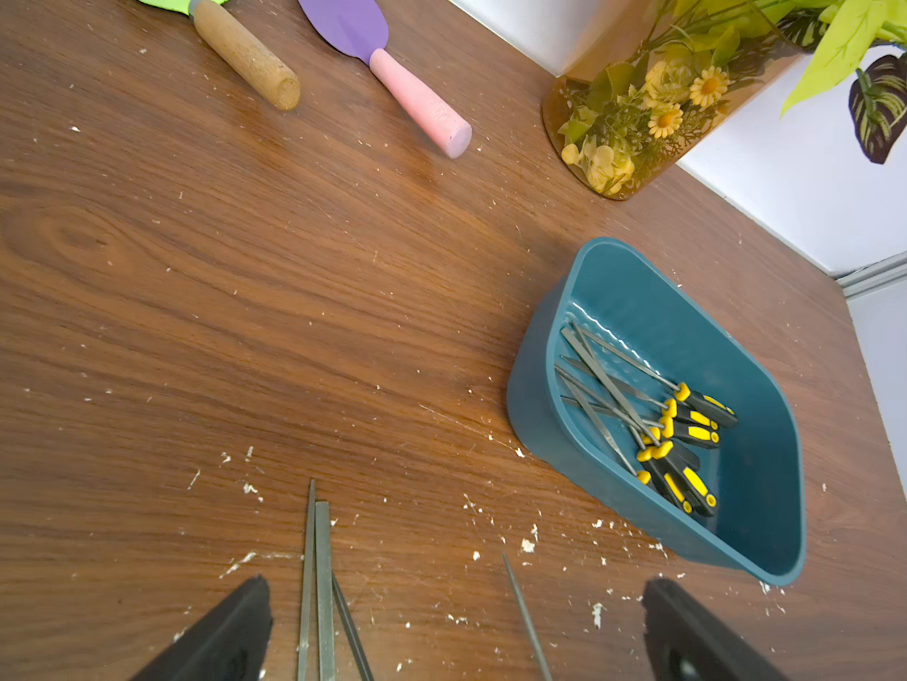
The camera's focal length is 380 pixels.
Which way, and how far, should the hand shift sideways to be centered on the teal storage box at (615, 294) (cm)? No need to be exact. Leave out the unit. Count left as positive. -14
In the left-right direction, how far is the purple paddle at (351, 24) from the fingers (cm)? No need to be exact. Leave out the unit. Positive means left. 8
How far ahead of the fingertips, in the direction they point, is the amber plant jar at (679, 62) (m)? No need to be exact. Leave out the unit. 0.31
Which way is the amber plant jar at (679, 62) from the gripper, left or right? right
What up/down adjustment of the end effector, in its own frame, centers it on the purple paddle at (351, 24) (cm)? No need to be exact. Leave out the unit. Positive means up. 18
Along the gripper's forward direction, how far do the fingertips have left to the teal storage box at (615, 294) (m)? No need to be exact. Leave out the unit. 0.26
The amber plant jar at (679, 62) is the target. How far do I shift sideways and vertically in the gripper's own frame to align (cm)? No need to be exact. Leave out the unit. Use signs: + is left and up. -18, 15
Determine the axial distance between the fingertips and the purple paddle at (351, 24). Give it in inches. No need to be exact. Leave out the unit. 13
